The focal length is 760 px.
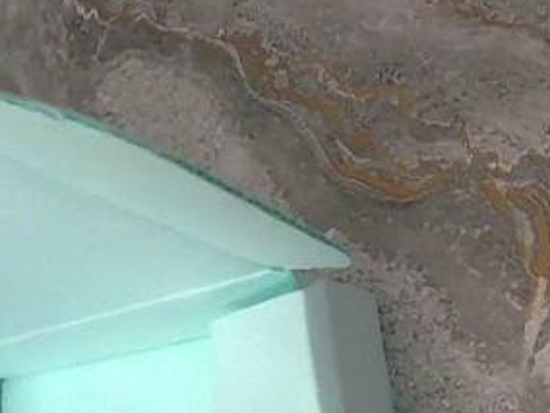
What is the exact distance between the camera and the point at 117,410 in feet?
0.752

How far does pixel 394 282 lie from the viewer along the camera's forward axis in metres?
0.194

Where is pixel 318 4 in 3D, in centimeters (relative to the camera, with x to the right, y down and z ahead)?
(1.3, -5.8, 21.8)

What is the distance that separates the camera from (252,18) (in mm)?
230

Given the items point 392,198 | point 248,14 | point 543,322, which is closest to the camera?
point 543,322

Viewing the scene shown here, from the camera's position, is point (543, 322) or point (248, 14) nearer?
point (543, 322)

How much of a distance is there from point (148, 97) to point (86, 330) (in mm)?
86

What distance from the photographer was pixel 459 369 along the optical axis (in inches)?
7.15

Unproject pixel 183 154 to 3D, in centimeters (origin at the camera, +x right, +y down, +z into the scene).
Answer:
(-2.8, -1.6, 24.0)

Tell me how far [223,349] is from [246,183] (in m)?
0.066

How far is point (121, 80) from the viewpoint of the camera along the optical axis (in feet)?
0.846

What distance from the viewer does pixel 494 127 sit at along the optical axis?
0.603ft

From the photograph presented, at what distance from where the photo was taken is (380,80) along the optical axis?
0.203 m

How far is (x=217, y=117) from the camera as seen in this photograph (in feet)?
0.764

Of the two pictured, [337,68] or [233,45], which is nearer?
[337,68]

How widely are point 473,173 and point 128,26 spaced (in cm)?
13.3

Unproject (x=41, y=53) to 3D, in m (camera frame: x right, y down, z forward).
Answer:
(-0.083, -0.055, 0.282)

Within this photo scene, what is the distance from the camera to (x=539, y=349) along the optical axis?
171 millimetres

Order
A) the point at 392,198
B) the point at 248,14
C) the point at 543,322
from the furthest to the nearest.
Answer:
1. the point at 248,14
2. the point at 392,198
3. the point at 543,322

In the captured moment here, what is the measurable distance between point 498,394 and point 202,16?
5.70 inches

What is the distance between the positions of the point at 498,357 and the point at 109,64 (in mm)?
161

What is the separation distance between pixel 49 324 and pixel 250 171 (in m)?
0.070
